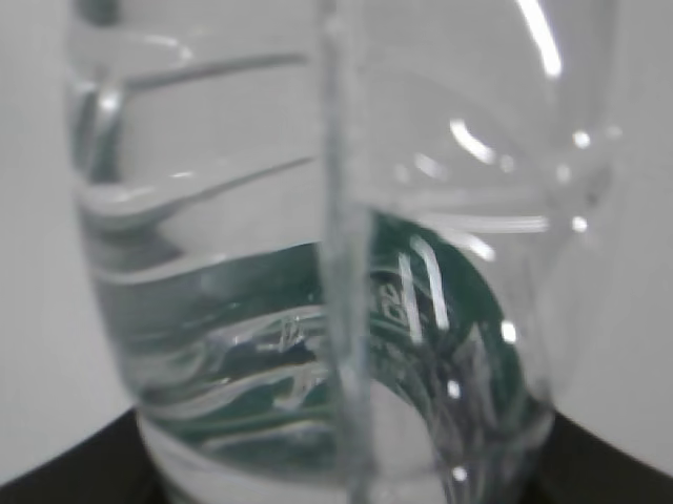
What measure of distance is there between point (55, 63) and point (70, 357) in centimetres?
17.6

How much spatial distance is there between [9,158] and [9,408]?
0.125m

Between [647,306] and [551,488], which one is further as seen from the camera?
[647,306]

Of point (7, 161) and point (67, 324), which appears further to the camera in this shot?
point (67, 324)

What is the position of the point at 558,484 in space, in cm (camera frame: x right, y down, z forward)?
(2.6, 3.0, 6.1)

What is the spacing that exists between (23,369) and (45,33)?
190mm

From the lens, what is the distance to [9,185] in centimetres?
26.4

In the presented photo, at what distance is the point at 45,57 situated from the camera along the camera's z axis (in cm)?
30.1

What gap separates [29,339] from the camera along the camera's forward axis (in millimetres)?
274

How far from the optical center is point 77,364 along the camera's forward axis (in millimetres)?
320

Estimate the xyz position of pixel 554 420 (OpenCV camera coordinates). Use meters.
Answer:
(0.032, 0.028, 0.078)

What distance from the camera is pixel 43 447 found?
0.923 feet

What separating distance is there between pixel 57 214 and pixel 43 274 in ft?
0.122

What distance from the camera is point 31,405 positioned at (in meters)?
0.273

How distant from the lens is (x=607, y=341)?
0.915 feet

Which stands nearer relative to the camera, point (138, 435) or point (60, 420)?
point (138, 435)

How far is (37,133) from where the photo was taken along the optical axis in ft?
0.951
